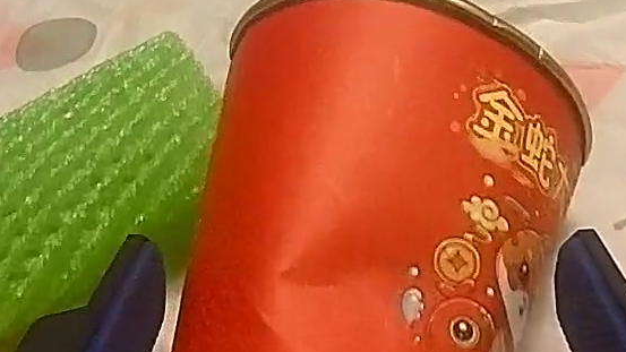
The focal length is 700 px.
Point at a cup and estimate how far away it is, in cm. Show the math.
Pixel: (402, 145)
Edges: (206, 190), (541, 272)
Apparent size = sqrt((541 - 206)**2 + (272 - 190)**2) = 345 px
Physical size ~ 5.9 cm
Distance = focal length * physical size / apparent size = 700 * 5.9 / 345 = 12.0 cm
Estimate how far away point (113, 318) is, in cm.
9.1
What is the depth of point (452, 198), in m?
0.108
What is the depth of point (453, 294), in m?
0.102
